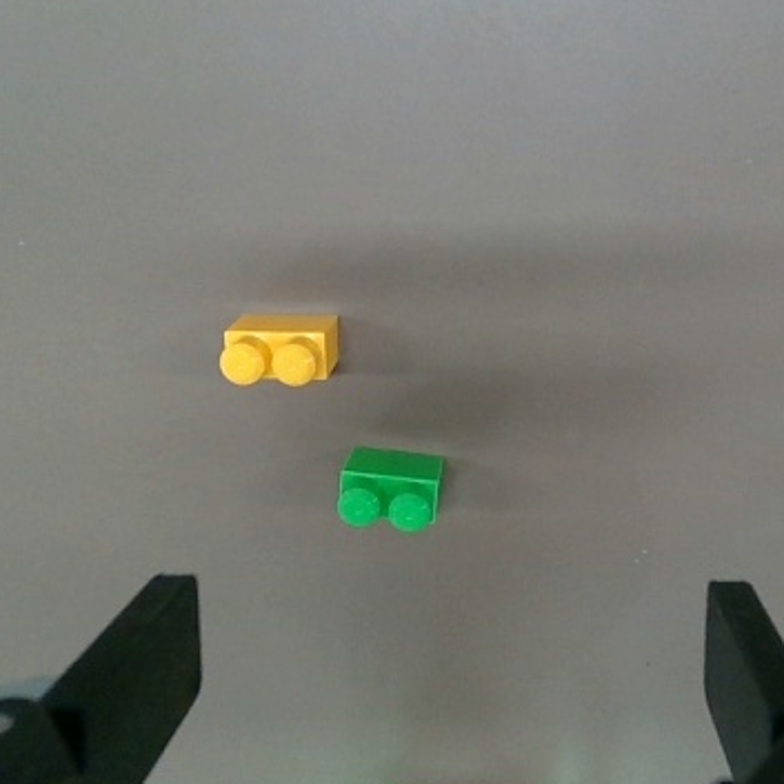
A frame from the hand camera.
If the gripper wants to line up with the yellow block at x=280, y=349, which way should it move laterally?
left
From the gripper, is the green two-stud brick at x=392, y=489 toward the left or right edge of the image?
left
